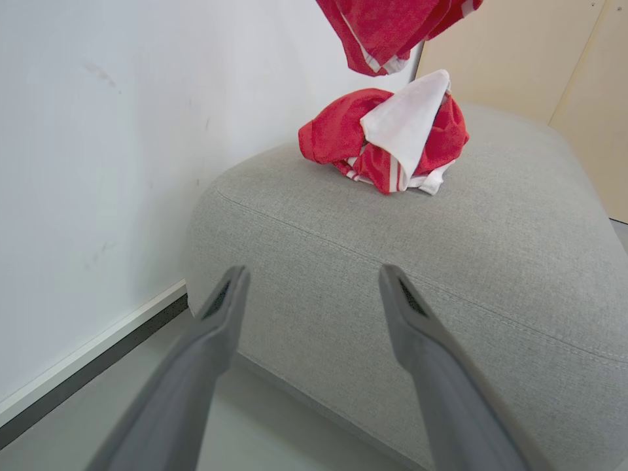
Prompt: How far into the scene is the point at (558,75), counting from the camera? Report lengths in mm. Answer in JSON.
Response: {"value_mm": 1228}

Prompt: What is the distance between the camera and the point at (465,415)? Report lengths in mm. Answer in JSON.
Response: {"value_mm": 58}

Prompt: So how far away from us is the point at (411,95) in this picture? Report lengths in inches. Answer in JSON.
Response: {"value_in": 15.1}

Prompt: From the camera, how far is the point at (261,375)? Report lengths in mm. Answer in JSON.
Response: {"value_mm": 477}

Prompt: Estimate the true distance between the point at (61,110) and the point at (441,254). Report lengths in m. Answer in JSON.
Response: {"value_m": 0.435}

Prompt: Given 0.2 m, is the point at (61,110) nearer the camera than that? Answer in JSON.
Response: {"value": false}

